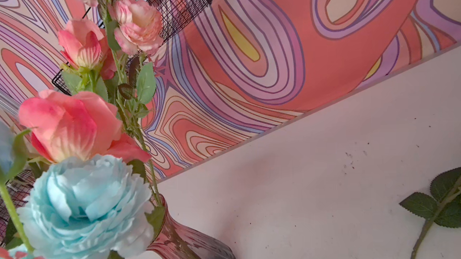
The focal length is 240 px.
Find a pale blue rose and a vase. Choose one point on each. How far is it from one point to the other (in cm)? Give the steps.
Pale blue rose: pixel (82, 215), depth: about 13.0 cm
Vase: pixel (197, 255), depth: about 42.9 cm
Difference in the image plane: about 16.6 cm
Depth difference = 42.9 - 13.0 = 29.9 cm
Total distance = sqrt(difference in the image plane^2 + depth difference^2) = sqrt(16.6^2 + 29.9^2) = 34.2 cm
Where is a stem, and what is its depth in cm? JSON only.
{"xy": [2, 188], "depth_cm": 12.1}
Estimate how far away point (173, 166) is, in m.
0.915
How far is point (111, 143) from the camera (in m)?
0.195
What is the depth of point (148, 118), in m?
0.796
